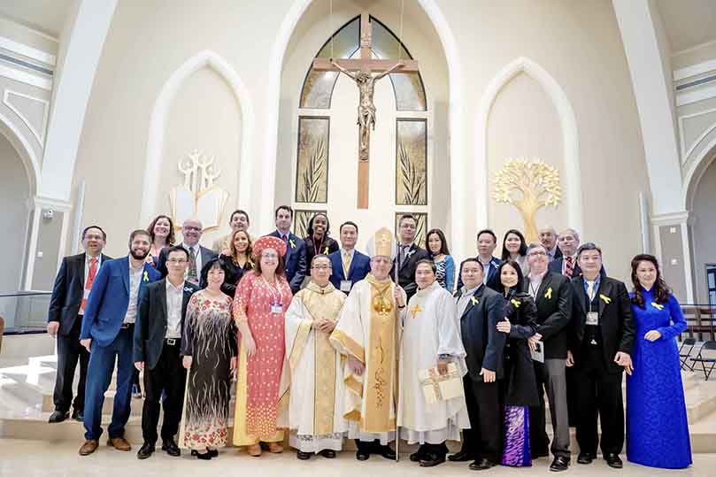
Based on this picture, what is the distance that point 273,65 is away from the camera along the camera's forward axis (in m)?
8.15

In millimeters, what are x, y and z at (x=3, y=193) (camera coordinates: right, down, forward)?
(-6469, -823, 9375)

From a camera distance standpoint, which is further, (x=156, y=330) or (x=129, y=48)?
(x=129, y=48)

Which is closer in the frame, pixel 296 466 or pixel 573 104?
pixel 296 466

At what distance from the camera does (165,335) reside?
330 cm

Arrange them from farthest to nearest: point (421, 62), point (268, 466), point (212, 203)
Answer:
point (421, 62) > point (212, 203) > point (268, 466)

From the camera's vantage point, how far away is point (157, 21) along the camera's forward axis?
8117 mm

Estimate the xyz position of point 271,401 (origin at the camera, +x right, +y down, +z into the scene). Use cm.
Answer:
(-57, 107, 337)

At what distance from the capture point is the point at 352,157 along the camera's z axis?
8797 mm

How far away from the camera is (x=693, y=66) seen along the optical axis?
7988 millimetres

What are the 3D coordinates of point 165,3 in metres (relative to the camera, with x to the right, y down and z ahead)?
(-3.06, -3.73, 8.19)

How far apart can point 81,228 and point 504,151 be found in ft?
21.3

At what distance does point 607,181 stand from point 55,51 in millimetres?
8641

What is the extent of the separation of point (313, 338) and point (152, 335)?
3.37ft

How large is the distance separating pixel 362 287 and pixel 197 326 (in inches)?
43.5

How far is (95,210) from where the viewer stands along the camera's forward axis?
7602mm

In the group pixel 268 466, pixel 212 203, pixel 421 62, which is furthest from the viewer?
pixel 421 62

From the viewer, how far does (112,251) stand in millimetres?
7496

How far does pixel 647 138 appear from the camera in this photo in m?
7.95

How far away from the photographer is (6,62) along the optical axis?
7.30 metres

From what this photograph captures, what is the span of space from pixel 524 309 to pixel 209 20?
725 centimetres

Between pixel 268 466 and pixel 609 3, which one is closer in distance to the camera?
pixel 268 466

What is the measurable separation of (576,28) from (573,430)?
6.90m
